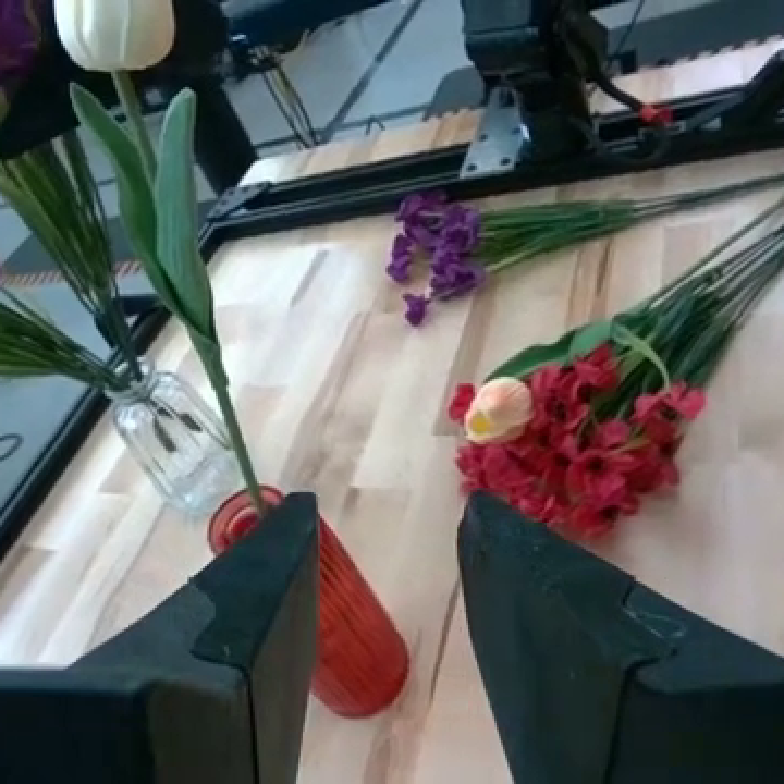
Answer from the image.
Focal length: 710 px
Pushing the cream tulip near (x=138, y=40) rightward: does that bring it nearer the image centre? yes
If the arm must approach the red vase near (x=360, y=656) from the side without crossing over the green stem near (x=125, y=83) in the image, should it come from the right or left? right
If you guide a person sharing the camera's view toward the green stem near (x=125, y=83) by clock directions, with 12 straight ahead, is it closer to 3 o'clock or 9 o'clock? 9 o'clock
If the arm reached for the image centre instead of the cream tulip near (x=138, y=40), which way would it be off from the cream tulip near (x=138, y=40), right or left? right
